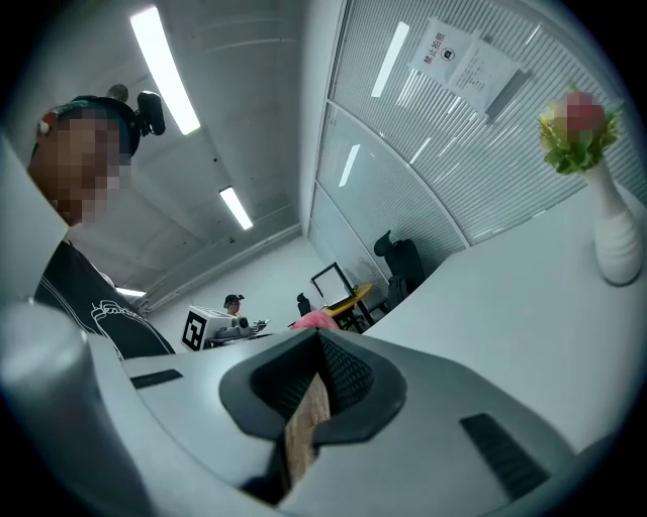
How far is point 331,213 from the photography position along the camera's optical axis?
242.4cm

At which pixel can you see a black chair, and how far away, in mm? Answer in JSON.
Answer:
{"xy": [402, 259], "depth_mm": 1201}

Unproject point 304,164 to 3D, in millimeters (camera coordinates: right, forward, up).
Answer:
(-278, 2239, 1467)

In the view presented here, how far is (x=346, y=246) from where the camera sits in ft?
8.313

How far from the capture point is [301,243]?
4.722 m

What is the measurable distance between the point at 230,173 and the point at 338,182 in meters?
2.445

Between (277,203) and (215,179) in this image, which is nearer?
(215,179)

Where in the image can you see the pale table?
(526, 333)

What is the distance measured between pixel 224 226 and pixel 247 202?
102.5 cm

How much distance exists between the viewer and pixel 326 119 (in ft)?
4.304

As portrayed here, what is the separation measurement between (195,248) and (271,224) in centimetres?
252.4

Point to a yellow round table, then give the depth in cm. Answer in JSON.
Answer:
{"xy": [363, 291], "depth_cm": 196.5}

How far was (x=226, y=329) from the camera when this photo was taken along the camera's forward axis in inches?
7.91

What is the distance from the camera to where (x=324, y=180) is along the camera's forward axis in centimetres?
209.0

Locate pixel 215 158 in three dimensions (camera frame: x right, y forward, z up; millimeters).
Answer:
(-2000, 2241, 1829)

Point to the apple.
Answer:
(315,320)

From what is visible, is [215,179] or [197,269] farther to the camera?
[197,269]

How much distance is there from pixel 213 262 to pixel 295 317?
298.6 cm

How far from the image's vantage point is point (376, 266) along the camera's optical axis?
1957mm

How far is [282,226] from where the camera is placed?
15.362 ft

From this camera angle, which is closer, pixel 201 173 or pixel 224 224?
pixel 201 173
